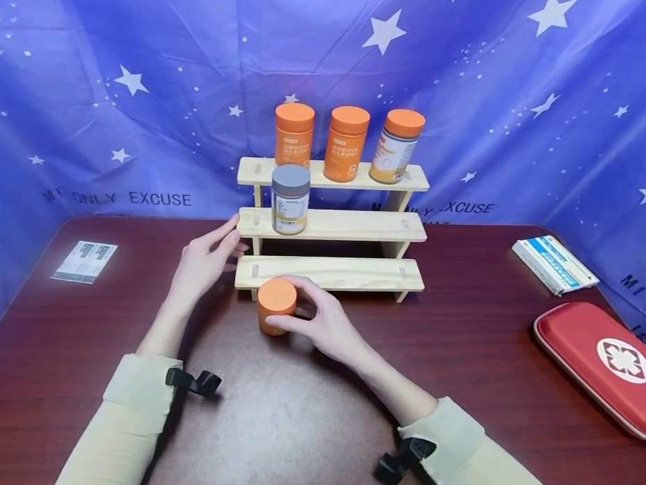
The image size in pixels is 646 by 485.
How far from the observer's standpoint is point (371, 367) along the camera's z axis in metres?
0.39

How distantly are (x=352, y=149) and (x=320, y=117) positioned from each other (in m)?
0.08

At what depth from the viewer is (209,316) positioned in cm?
50.4

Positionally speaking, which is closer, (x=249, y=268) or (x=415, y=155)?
(x=249, y=268)

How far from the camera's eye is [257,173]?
0.49m

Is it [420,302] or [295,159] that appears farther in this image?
[420,302]

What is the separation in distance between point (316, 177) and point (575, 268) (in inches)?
20.22

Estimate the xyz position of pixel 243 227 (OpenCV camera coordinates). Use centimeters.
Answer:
(-12.2, -2.5, 48.9)

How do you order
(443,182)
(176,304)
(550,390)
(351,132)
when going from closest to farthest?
(176,304) < (351,132) < (550,390) < (443,182)

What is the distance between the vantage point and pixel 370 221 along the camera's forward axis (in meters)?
0.54

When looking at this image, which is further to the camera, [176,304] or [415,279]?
[415,279]

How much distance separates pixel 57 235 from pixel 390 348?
24.59 inches

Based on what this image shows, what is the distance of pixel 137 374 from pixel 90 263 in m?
0.30

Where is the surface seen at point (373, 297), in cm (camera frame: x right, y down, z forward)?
(8.6, 10.4, 55.5)

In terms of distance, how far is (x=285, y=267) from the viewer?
1.701 feet

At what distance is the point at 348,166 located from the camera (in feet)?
1.56

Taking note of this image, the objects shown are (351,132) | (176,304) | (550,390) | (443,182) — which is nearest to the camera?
(176,304)

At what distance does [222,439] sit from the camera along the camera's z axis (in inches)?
15.55

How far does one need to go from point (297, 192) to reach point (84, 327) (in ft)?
1.26

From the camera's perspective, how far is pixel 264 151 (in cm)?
53.5

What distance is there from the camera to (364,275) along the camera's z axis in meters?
0.52

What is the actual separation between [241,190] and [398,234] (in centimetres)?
30.3

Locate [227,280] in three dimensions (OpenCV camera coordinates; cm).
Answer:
(-16.3, 7.2, 54.1)
